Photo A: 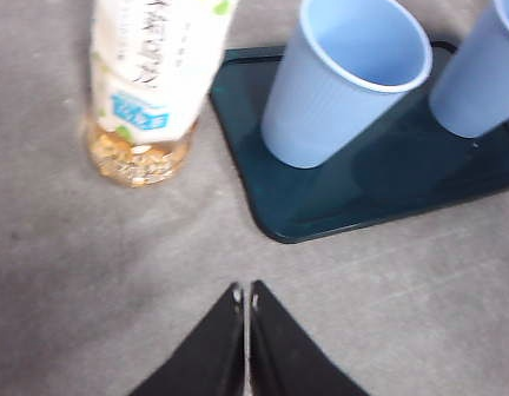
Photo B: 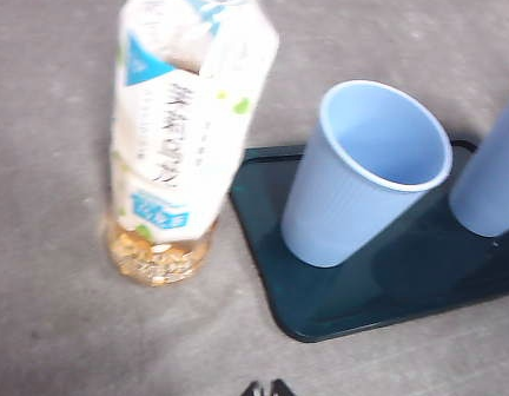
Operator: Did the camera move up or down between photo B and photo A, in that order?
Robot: down
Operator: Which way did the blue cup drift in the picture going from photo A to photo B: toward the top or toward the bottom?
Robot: toward the bottom
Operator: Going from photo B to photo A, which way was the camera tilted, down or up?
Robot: down
